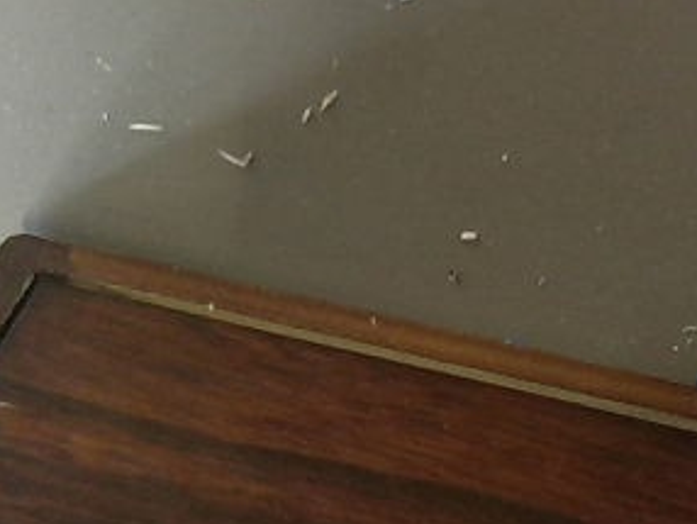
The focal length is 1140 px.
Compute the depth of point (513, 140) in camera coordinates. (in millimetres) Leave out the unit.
250
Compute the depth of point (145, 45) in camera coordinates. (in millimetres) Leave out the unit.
253
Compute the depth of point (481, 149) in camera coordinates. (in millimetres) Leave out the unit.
253
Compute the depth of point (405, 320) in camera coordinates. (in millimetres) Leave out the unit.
289
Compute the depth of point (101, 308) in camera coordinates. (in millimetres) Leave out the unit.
276
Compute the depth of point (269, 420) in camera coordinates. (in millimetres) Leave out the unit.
256
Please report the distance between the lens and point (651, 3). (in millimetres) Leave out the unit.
225
